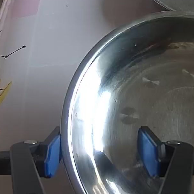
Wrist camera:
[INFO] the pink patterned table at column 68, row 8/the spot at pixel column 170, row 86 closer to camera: The spot at pixel column 170, row 86
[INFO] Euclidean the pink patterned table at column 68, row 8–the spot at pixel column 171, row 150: 269 mm
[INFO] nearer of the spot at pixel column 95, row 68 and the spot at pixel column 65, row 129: The spot at pixel column 65, row 129
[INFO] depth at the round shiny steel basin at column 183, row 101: 178 mm
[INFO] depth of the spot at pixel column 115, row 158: 159 mm
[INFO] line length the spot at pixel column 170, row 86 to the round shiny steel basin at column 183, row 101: 16 mm
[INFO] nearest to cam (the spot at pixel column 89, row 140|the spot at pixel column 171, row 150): The spot at pixel column 171, row 150
